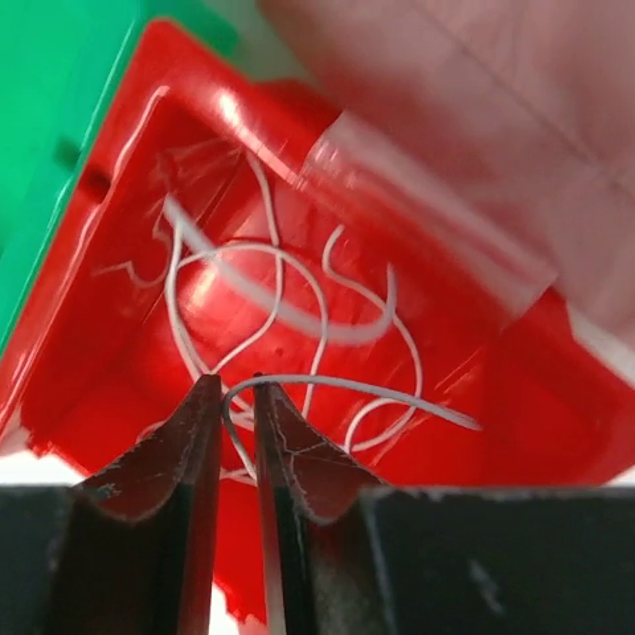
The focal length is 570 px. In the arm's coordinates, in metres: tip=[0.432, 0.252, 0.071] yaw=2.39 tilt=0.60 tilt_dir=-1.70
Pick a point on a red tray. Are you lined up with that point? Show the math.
Red tray: pixel (557, 437)
Spot straight below the gripper: (298, 305)
Offset right in the image ~ 0.075 m
Offset up in the image ~ 0.005 m (measured in the arm's xy plane; from this camera angle, the point appears below the landing spot)
Image right, in the arm's axes = (cos(yaw), sin(yaw)) = (cos(2.39), sin(2.39)) = (-0.731, 0.683)
Image up, in the arm's axes = (-sin(yaw), cos(yaw)) = (-0.683, -0.731)
Move = offset right * image right + offset up * image up = 0.075 * (-0.731, 0.683) + 0.005 * (-0.683, -0.731) = (-0.058, 0.048) m
Goal = tip + move = (0.432, 0.252) + (-0.058, 0.048) = (0.374, 0.300) m
Distance to move = sqrt((-0.058)**2 + 0.048**2) = 0.075 m
Lined up (within 0.02 m)? 0.075 >= 0.02, so no
